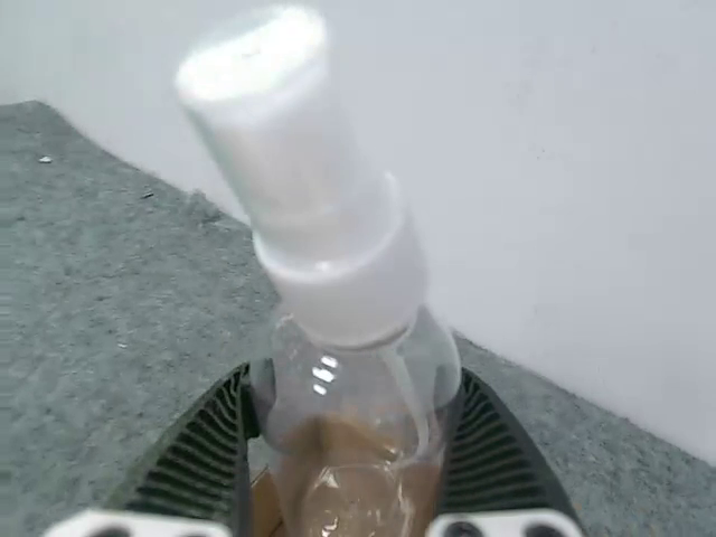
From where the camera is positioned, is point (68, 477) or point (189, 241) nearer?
point (68, 477)

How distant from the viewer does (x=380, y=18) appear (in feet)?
1.150

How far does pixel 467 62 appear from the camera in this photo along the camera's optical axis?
33.3 cm

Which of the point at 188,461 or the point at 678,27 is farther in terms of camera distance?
the point at 678,27

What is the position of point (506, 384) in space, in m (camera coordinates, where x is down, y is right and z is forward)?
(0.081, 0.097, 0.357)

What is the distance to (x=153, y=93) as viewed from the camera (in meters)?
0.506

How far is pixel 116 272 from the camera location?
0.412 metres

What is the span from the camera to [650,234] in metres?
0.315

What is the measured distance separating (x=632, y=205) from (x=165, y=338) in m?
0.327

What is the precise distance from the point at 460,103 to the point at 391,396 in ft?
0.920

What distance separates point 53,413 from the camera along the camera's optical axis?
0.300 m

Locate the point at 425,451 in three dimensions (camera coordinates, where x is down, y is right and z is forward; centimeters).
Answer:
(4.2, 1.3, 11.6)

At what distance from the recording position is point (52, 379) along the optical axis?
0.321 meters

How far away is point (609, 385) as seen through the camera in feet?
1.228

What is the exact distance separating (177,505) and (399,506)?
0.057m

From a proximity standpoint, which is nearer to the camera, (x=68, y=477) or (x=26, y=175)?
(x=68, y=477)

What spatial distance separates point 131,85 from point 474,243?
38.9 cm
